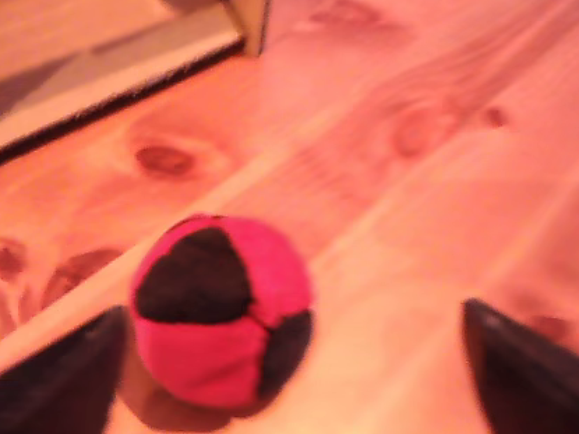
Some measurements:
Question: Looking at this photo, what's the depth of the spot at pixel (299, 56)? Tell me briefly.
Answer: The distance between the lens and the spot at pixel (299, 56) is 29.0 centimeters.

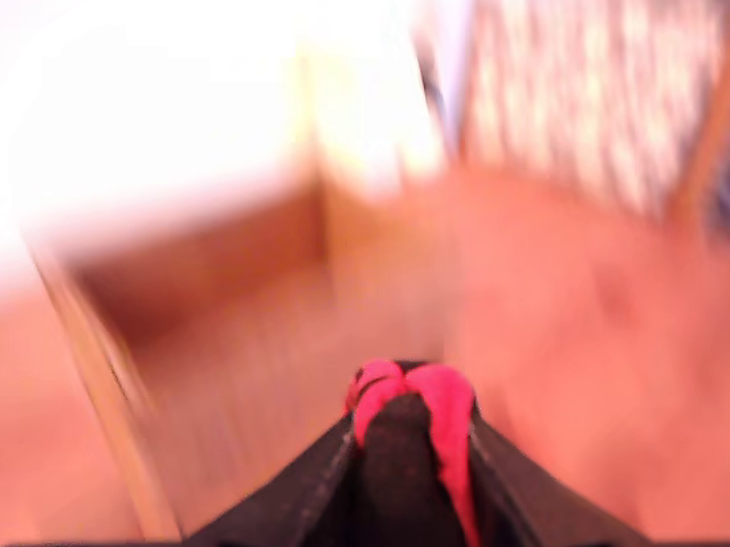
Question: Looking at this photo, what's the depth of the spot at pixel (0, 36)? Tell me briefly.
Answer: The distance between the lens and the spot at pixel (0, 36) is 48.8 centimeters.

